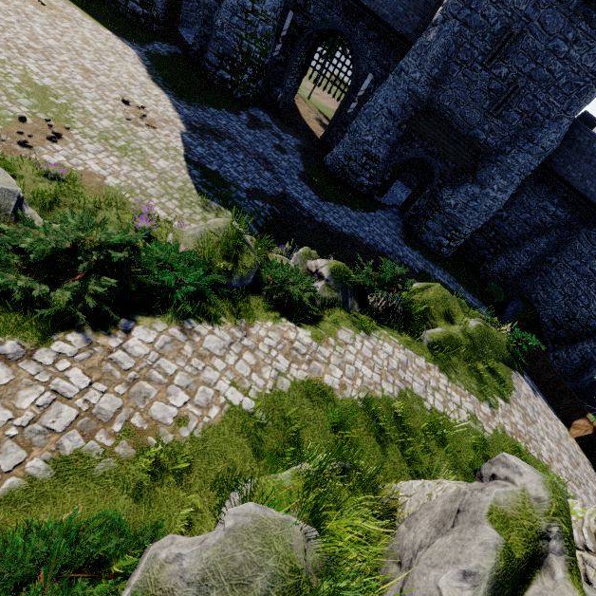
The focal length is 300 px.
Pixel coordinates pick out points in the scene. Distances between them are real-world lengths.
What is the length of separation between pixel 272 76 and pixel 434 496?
28830 millimetres

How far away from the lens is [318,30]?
71.0 feet

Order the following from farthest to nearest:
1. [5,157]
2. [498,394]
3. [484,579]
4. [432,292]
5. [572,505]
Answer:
1. [432,292]
2. [498,394]
3. [5,157]
4. [572,505]
5. [484,579]

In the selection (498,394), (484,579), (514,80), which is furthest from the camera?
(514,80)

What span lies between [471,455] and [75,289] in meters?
10.3

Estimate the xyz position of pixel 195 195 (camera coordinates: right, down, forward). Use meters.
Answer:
(-4.26, -4.26, 12.72)

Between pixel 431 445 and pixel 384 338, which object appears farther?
pixel 384 338

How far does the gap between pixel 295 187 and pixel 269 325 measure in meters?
13.0

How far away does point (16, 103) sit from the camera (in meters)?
11.0

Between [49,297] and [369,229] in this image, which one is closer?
[49,297]

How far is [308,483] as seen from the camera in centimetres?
448

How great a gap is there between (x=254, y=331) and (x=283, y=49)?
25197mm

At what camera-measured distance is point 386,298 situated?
10.7 m

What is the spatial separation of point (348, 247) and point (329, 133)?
45.1 feet

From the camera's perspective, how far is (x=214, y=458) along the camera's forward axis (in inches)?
196

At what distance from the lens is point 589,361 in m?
18.0

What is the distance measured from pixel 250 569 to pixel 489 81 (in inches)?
960

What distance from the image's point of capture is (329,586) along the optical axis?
10.0ft

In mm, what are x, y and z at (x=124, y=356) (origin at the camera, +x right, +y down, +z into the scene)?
(-2987, 1008, 5232)

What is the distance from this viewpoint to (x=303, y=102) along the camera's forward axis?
3132 centimetres

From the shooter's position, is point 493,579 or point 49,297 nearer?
point 493,579

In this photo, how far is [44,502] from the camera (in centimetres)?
361

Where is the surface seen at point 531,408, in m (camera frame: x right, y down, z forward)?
(9.23, 4.36, 11.95)
